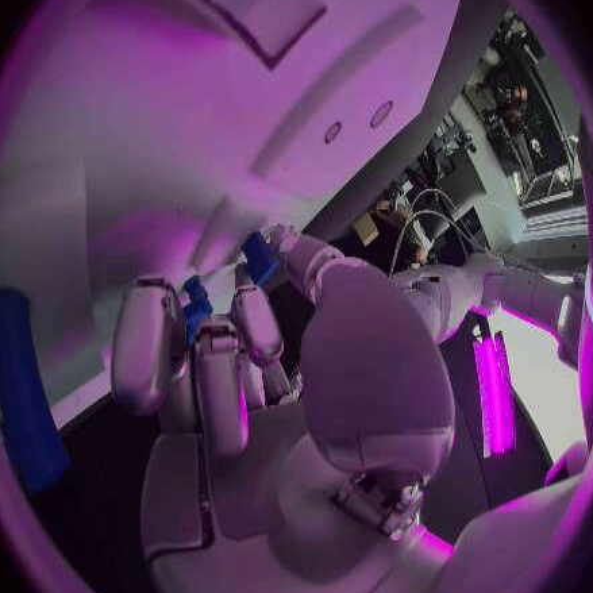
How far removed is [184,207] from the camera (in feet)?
0.230

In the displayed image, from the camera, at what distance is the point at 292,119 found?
70 millimetres

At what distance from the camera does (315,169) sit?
11.8 centimetres

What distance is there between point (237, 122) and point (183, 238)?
5.6 cm

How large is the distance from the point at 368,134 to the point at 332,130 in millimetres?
51

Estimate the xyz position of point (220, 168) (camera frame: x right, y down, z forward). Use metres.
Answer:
(-0.033, -0.045, 0.068)

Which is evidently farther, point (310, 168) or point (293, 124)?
point (310, 168)

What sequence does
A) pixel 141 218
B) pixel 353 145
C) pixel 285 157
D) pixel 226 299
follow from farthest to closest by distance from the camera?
pixel 226 299
pixel 353 145
pixel 285 157
pixel 141 218

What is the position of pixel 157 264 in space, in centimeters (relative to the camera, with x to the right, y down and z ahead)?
(-7.6, -1.4, 8.2)

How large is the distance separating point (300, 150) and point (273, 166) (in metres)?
0.017

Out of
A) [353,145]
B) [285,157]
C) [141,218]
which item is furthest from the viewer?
[353,145]

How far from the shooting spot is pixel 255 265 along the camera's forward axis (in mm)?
123

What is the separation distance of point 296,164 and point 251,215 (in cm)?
3.9

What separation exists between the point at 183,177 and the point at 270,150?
4.3 centimetres

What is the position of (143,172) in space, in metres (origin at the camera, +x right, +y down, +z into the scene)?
(-0.051, -0.033, 0.043)

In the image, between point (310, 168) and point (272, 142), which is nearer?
point (272, 142)

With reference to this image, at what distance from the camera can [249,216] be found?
0.370ft

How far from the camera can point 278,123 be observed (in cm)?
6.8

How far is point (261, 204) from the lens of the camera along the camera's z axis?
0.368ft

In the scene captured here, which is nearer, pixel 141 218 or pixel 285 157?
pixel 141 218

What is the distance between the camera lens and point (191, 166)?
5.7cm

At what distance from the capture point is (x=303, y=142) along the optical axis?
8.5cm
